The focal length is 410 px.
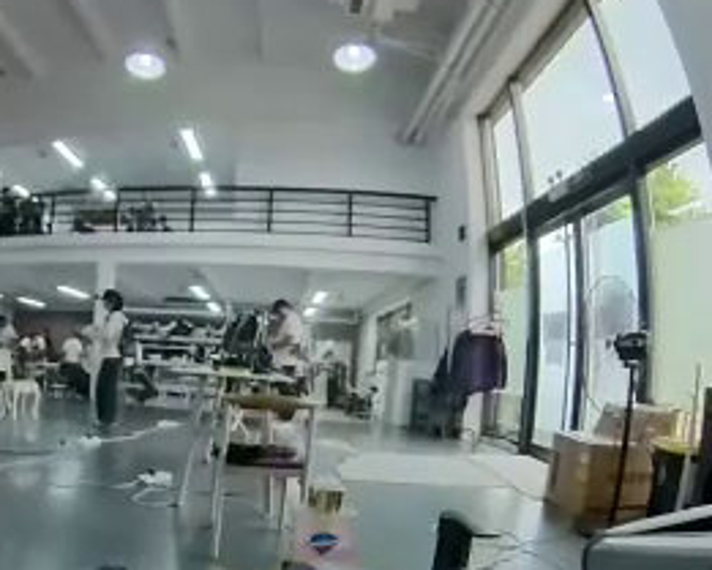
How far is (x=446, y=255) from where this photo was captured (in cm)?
615.0

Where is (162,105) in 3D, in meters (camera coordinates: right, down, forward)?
(-2.844, -2.979, 5.900)

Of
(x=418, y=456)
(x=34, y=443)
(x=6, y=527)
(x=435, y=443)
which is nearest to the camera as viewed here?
(x=6, y=527)

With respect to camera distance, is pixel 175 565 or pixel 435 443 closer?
pixel 175 565

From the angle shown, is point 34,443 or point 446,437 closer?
point 34,443

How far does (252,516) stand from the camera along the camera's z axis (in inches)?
73.91

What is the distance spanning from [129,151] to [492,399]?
675.6 cm

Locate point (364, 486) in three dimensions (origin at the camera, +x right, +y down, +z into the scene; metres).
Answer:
(0.119, 1.398, 2.751)

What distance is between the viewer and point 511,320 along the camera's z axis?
16.724 feet

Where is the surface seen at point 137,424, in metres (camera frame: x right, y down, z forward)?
(-2.312, 1.506, 3.849)

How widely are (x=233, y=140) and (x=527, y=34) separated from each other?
421.9cm

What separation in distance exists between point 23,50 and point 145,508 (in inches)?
273.83

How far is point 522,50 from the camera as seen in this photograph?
4.735 meters

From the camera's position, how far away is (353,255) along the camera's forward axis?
241.23 inches

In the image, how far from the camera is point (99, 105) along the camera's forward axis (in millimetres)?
5608

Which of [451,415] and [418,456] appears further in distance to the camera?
[451,415]

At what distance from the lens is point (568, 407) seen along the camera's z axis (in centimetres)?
387.3

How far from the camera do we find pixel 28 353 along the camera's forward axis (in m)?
4.524

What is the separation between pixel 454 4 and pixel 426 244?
3.185 metres

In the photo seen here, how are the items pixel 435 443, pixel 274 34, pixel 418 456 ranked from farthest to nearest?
1. pixel 274 34
2. pixel 435 443
3. pixel 418 456

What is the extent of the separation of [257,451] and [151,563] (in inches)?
24.69

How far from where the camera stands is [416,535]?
1.947m

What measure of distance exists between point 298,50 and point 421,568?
6.478 meters
